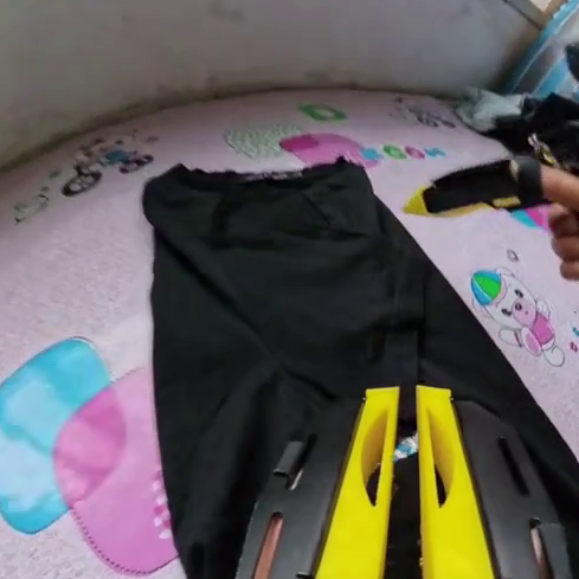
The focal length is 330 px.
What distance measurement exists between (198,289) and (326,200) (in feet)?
0.611

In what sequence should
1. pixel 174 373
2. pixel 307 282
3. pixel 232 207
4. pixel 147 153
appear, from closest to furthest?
1. pixel 174 373
2. pixel 307 282
3. pixel 232 207
4. pixel 147 153

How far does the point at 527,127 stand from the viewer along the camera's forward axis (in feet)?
2.167

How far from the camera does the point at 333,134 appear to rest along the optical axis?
0.572m

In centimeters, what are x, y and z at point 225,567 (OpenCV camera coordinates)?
(-5.1, 15.9, 15.5)

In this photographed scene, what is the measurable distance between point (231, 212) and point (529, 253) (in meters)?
0.415

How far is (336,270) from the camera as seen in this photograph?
1.058 ft

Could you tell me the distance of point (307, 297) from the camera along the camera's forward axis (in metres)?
0.295

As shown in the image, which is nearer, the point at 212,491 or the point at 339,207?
the point at 212,491

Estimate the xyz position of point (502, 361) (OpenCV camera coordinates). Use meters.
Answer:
(0.201, 0.060, 0.267)

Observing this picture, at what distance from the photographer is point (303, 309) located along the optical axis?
0.935 ft

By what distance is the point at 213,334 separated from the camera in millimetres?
262

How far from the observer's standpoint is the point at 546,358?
0.939 ft

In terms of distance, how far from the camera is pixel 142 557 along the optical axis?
0.528 ft

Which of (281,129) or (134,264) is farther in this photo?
(281,129)

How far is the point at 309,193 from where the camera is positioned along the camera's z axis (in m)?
0.401

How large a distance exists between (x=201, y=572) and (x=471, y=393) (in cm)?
25.0

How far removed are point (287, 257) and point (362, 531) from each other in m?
0.285

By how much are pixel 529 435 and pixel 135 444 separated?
314 millimetres

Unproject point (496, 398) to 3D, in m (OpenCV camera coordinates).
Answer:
(0.179, 0.088, 0.239)

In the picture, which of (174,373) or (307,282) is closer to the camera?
(174,373)

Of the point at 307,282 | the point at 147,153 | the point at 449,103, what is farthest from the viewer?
the point at 449,103

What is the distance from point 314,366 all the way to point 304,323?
0.040 metres
